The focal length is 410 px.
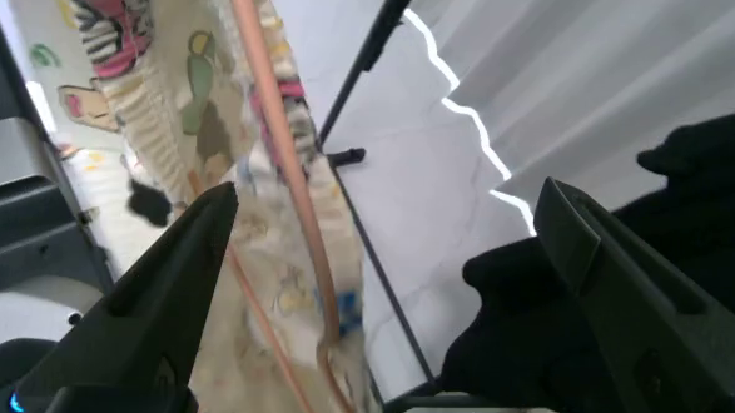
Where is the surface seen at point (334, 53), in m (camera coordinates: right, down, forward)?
(-0.122, -0.574, 1.503)

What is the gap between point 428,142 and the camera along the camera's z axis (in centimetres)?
152.1

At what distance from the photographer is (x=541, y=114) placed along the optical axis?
1380mm

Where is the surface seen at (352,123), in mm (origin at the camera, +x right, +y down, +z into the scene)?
(-53, -293, 1416)

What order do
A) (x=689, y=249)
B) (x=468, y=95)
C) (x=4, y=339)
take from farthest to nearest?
(x=468, y=95)
(x=689, y=249)
(x=4, y=339)

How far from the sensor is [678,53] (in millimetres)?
1006

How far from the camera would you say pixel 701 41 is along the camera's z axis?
959mm

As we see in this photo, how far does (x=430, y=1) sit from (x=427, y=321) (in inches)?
50.09

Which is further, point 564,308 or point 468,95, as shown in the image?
point 468,95

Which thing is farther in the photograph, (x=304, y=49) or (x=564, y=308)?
(x=304, y=49)

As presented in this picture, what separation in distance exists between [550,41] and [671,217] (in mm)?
978

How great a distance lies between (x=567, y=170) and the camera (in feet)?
4.407

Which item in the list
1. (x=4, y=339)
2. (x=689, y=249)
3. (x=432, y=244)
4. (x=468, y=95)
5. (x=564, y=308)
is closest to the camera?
(x=4, y=339)

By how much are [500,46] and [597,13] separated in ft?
1.077

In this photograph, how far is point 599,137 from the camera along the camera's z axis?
1222 millimetres

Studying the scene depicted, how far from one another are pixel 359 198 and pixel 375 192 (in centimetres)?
6.2

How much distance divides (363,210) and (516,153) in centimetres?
63.9

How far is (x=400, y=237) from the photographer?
51.77 inches

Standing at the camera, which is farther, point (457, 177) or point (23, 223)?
point (457, 177)

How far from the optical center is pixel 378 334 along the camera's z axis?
3.781 feet

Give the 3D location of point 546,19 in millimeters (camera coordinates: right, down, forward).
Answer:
(561, -588, 1269)

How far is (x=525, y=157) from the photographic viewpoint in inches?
58.40

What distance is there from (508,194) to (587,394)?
1133 mm
